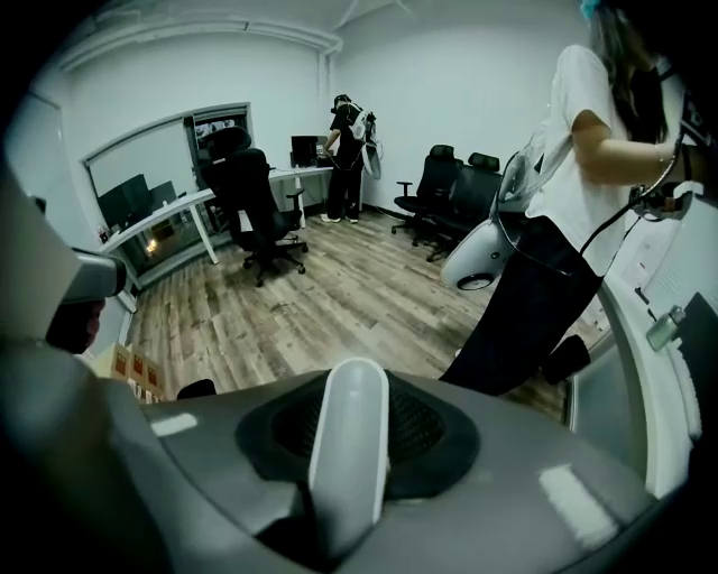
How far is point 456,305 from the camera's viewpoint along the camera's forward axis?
4.019ft

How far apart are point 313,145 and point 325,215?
110.0 cm

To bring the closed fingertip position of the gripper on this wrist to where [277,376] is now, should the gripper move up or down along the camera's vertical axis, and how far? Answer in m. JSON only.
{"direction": "down", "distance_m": 0.422}

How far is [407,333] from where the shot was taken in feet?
3.41

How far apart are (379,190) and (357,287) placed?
2.01 metres

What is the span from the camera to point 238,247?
1872mm

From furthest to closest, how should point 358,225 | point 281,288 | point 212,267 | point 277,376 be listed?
point 358,225 > point 212,267 > point 281,288 > point 277,376

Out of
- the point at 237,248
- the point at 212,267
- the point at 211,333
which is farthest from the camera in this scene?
the point at 237,248

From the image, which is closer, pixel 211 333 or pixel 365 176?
pixel 211 333

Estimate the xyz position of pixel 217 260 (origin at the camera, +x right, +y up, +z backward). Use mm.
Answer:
(-1592, 313, -1588)

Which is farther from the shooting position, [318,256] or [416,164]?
[416,164]

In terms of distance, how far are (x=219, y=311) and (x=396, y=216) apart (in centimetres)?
261.6

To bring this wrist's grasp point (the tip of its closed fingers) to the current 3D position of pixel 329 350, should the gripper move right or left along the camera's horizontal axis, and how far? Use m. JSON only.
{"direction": "left", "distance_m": 0.159}

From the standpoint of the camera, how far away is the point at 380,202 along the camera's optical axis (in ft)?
8.64

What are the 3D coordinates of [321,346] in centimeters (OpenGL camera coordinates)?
(-21.5, -34.7, -96.1)

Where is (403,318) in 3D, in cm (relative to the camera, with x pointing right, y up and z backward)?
(31.0, -21.0, -112.7)

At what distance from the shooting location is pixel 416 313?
1163 mm

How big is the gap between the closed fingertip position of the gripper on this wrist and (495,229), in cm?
68.0

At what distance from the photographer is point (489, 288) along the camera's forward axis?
139.4 cm

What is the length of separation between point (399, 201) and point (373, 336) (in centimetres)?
157.6

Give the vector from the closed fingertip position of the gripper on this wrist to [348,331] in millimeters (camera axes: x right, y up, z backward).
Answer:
(-53, -218, -940)

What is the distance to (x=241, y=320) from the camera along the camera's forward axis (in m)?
1.07

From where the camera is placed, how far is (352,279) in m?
1.42

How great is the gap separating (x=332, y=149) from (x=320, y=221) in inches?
54.90

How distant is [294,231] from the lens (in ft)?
7.03

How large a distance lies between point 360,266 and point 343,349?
83.4cm

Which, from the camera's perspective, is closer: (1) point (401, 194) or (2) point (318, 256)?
(2) point (318, 256)
